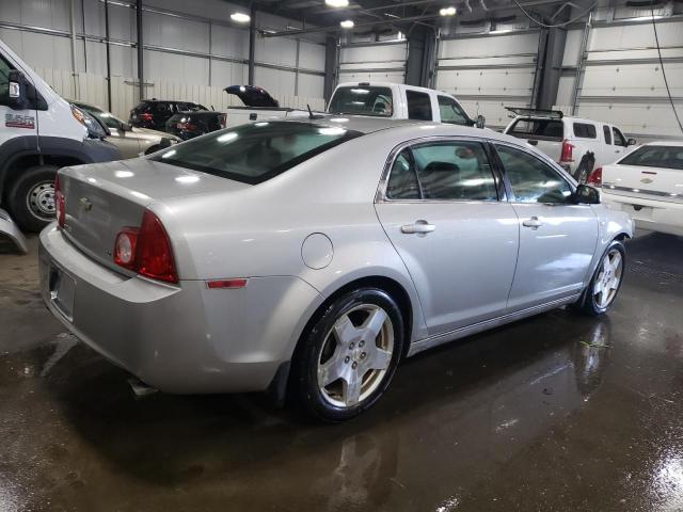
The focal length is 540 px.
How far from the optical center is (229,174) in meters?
2.61

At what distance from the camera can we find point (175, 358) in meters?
2.12

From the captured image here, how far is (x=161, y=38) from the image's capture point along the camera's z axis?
18828 mm

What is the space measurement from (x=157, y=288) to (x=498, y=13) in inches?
712

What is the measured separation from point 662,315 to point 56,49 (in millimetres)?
17821

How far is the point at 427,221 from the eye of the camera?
2.80 metres

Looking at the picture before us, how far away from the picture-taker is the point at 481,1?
592 inches

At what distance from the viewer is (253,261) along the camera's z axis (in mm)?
2180

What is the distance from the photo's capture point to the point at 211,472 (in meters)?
2.29

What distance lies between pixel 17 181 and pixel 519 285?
506 centimetres

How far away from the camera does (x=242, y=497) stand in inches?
84.6

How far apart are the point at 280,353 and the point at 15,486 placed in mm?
1136

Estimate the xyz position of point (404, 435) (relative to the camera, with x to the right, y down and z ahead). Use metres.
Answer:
(0.31, 0.88, 2.66)

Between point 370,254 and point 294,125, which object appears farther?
point 294,125

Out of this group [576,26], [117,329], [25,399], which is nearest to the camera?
[117,329]

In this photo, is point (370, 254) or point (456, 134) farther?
point (456, 134)

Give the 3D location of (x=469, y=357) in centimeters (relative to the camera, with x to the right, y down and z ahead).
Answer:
(85, 68, 362)

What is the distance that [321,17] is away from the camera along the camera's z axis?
72.9 feet

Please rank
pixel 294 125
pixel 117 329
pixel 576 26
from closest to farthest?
pixel 117 329, pixel 294 125, pixel 576 26

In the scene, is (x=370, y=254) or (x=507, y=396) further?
(x=507, y=396)

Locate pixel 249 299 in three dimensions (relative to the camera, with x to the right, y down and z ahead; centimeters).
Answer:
(-37, 17, 219)

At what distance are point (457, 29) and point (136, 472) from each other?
1920 centimetres

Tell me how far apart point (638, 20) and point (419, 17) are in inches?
253
